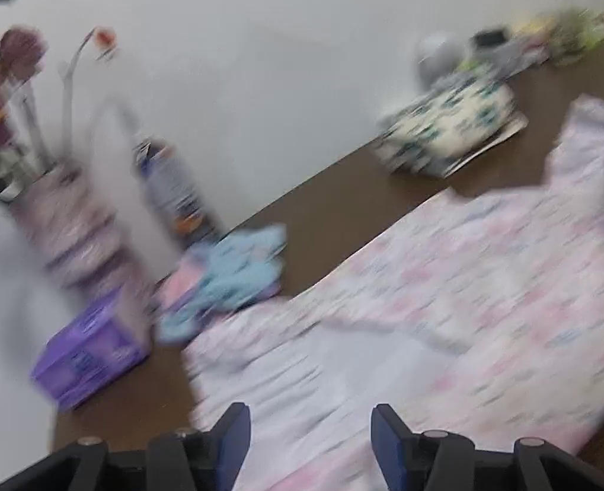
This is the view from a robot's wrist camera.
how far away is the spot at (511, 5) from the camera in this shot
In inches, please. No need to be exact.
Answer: 32 in
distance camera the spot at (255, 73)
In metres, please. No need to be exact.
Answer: 0.68 m
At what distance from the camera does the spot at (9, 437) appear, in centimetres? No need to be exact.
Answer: 64 cm
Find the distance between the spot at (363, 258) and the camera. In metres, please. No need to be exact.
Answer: 0.39 m
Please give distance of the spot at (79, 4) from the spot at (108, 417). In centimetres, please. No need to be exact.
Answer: 60 cm
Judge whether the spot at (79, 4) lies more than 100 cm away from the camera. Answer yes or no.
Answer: no
